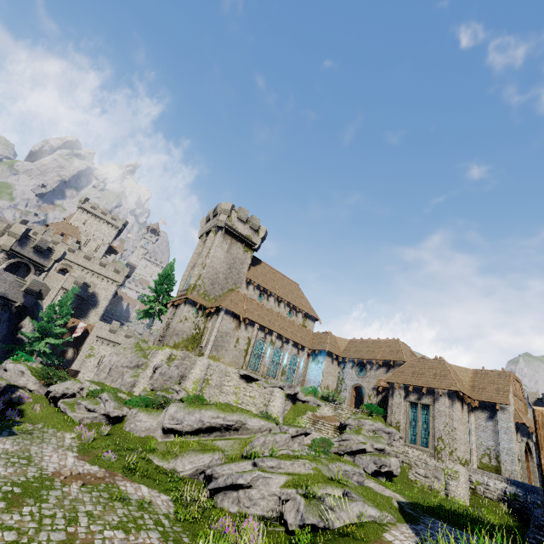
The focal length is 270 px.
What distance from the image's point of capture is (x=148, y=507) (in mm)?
10484

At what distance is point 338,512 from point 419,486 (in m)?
17.1

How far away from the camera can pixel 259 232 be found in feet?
131

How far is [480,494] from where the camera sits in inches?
789

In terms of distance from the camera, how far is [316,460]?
46.5 feet

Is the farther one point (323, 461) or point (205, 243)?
point (205, 243)

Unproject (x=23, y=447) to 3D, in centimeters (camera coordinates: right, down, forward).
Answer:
(-1142, 806, 1249)

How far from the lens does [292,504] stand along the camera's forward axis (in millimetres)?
11242

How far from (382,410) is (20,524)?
28.0 metres

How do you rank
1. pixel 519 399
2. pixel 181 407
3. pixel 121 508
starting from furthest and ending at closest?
pixel 519 399 → pixel 181 407 → pixel 121 508

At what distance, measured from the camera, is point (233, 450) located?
15.7m

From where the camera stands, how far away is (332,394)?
32.8 meters

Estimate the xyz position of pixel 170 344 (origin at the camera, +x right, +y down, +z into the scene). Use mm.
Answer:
(-11051, 7907, 29594)

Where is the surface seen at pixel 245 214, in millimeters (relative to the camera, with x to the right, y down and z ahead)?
(-3750, -8035, 38094)

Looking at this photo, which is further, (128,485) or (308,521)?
(128,485)

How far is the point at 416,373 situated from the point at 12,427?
30.9 m

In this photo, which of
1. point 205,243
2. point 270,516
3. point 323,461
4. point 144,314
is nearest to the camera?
point 270,516

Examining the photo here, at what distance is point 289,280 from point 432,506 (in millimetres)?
33248

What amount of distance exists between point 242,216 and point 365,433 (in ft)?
93.8

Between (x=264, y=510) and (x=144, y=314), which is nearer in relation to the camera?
(x=264, y=510)

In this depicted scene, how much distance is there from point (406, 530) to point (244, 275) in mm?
30225

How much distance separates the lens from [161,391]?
24.8 m

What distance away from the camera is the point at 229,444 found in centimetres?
1670
